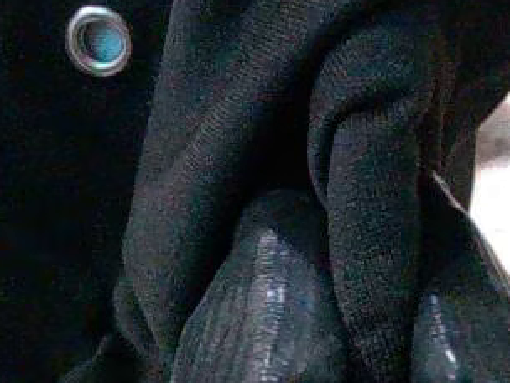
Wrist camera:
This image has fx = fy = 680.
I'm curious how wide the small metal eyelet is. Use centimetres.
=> 1.1 cm
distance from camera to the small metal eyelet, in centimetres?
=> 11.7 cm
